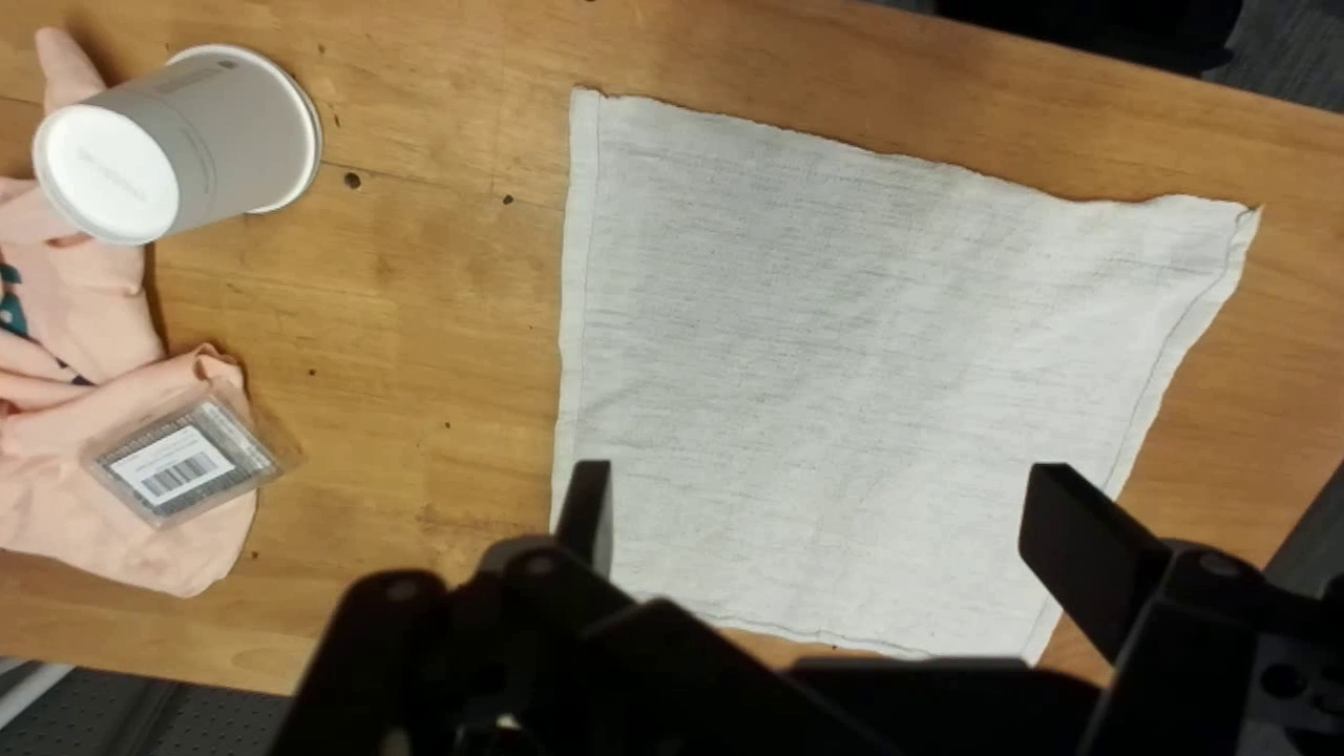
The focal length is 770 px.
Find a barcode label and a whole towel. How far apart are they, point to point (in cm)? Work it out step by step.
Barcode label: at (180, 463), depth ≈ 53.4 cm
Whole towel: at (840, 347), depth ≈ 50.4 cm
Difference in the image plane ≈ 45.8 cm
Depth difference = 53.4 - 50.4 = 3.0 cm
Straight-line distance = sqrt(difference in the image plane^2 + depth difference^2) = sqrt(45.8^2 + 3.0^2) = 45.9 cm
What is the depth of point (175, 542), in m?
0.591
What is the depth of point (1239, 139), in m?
0.439
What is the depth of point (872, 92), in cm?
43.1
